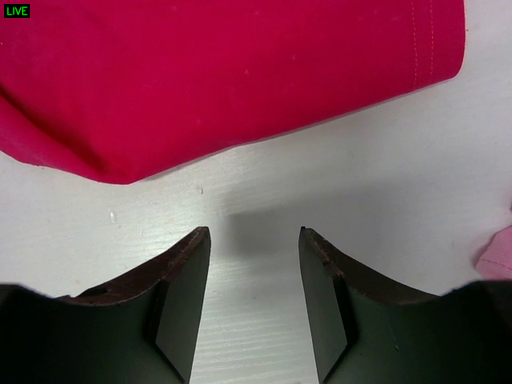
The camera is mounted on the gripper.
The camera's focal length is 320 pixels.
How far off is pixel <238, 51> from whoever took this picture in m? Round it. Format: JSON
{"value_m": 0.15}
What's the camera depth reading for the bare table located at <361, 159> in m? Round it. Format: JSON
{"value_m": 0.16}
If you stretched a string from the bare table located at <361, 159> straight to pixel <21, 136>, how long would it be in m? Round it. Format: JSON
{"value_m": 0.17}
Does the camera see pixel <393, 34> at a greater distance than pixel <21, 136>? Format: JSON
{"value": false}
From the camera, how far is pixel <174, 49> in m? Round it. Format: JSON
{"value_m": 0.15}
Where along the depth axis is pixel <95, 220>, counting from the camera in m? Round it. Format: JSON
{"value_m": 0.18}
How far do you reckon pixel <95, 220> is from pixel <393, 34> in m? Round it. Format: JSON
{"value_m": 0.18}
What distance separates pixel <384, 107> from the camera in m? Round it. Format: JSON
{"value_m": 0.15}
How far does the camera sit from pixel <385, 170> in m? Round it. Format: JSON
{"value_m": 0.16}
